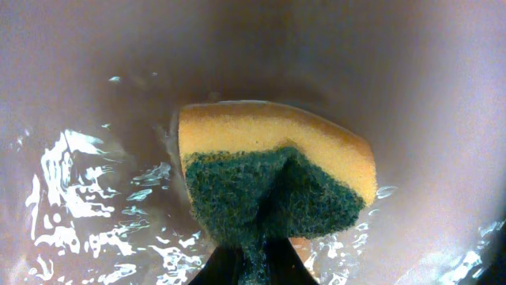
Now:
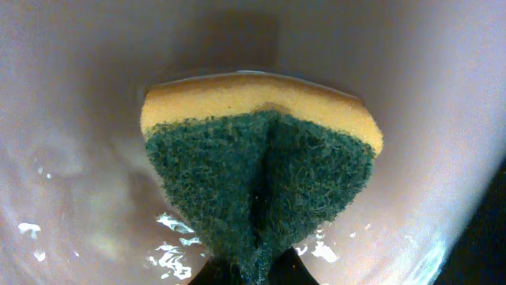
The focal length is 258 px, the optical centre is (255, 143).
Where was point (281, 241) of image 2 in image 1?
on the gripper
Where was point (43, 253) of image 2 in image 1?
out of view
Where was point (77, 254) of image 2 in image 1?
out of view
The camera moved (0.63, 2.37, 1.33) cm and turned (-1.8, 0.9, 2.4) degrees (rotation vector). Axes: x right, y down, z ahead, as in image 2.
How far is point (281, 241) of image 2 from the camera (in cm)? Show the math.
Same point in image 1: it moves with the camera, so can't triangulate
Estimated depth ≈ 7.1 cm
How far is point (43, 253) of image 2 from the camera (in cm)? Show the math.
Same point in image 1: out of view, so can't triangulate
Estimated depth ≈ 8.7 cm
